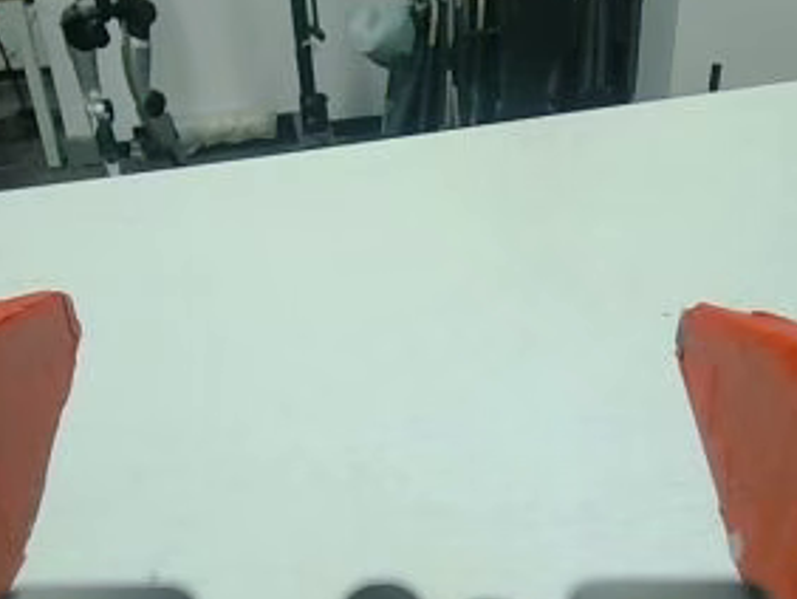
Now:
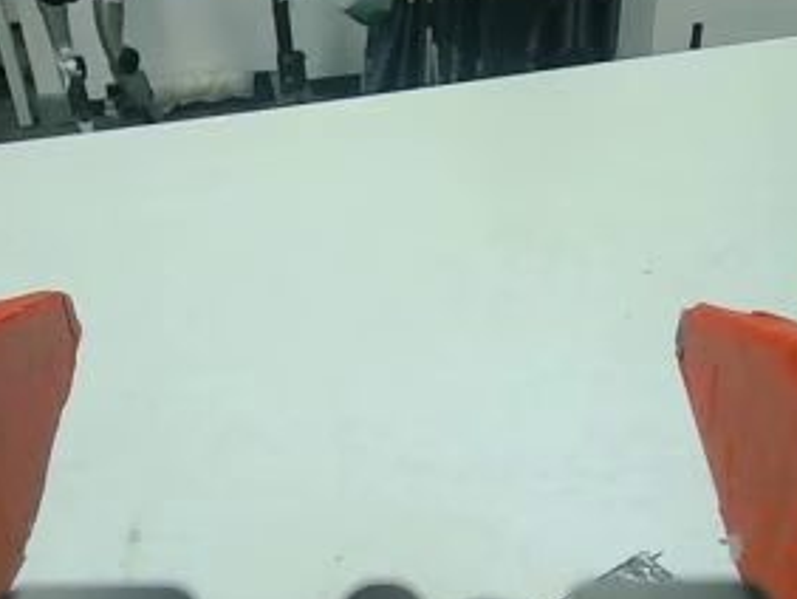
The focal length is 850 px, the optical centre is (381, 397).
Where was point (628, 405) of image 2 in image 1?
[648, 448]
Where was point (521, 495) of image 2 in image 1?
[540, 540]
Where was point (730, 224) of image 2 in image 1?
[750, 266]
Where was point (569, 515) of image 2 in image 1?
[589, 560]
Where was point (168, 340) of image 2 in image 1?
[189, 381]
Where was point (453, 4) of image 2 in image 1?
[473, 47]
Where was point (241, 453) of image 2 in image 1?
[261, 495]
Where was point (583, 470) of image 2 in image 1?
[603, 514]
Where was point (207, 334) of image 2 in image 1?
[228, 375]
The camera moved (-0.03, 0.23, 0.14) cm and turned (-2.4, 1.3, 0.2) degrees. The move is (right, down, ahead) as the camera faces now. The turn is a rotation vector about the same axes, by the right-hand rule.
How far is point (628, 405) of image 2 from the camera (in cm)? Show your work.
Same point in image 1: (648, 448)
Lens distortion: small
Without the rotation = (648, 448) rotated by (2.4, -1.3, -0.2) degrees = (627, 411)
Shift in y = 411 - 405 = 6 px, too small to triangulate
Depth by eye: about 28.1 cm
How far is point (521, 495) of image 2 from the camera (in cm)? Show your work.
Same point in image 1: (540, 540)
Lens distortion: small
Without the rotation = (540, 540) rotated by (2.4, -1.3, -0.2) degrees = (520, 503)
Shift in y = 503 - 495 = 8 px, too small to triangulate
Depth by eye: about 24.3 cm
